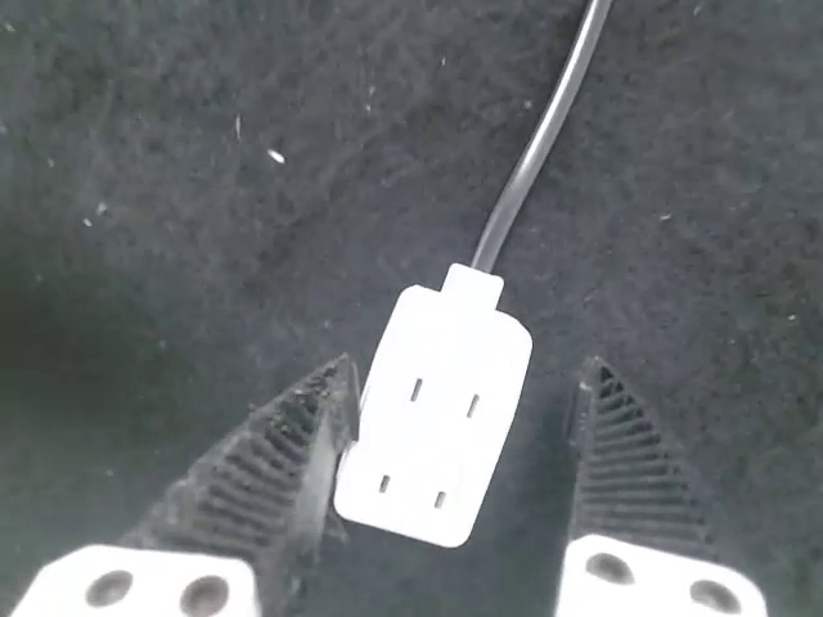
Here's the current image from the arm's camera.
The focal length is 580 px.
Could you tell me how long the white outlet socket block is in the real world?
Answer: Around 5.4 cm
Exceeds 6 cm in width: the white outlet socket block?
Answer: Nope
